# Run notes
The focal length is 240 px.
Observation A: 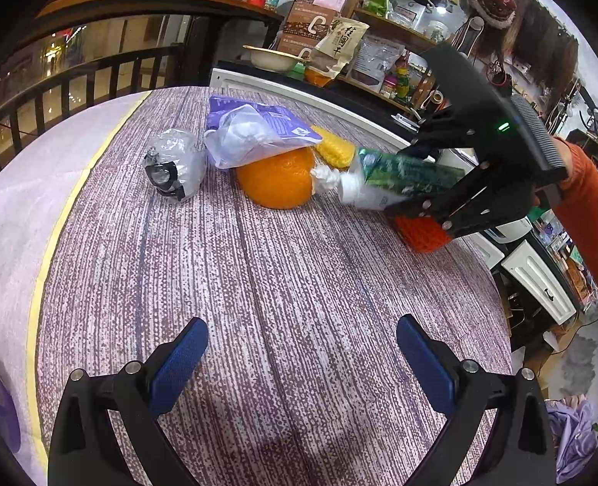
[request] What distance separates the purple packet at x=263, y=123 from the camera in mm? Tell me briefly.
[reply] Roughly 161 millimeters.
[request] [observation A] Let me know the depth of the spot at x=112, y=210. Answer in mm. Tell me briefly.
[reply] 148 millimeters, roughly.
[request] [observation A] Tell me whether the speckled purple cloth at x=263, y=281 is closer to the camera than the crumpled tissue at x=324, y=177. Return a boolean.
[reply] true
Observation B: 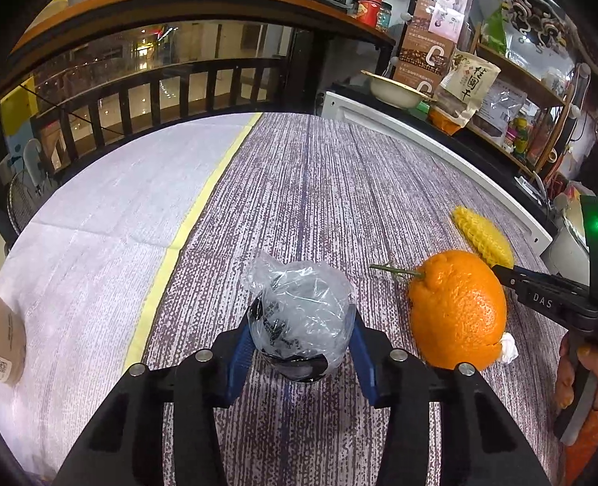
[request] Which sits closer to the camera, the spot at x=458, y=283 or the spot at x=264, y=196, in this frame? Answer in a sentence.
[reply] The nearer one is the spot at x=458, y=283.
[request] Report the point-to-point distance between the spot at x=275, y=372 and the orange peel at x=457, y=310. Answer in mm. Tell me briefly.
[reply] Best guess: 110 millimeters.
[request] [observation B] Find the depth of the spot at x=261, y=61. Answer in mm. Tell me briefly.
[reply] Somewhere near 953 millimeters.
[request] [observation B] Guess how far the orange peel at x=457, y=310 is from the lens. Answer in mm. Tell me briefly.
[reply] Close to 110 millimeters.
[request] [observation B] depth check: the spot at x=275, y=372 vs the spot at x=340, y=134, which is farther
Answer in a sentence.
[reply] It would be the spot at x=340, y=134.
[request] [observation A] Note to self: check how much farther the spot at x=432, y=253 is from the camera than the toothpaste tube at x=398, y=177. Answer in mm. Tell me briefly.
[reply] 55 millimeters.
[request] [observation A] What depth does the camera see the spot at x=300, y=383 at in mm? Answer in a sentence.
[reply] It's about 116 millimeters away.
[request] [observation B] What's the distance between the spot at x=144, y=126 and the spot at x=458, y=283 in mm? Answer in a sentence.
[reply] The distance is about 1178 millimeters.
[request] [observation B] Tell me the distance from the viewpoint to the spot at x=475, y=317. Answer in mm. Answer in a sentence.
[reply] The spot at x=475, y=317 sits about 103 millimeters away.
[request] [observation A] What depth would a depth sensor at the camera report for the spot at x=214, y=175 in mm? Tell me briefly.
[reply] Somewhere near 214 millimeters.
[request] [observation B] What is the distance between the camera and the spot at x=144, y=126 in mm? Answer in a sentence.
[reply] I'd estimate 799 millimeters.
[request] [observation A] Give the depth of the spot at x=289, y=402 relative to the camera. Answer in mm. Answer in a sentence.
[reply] It's 107 millimeters away.
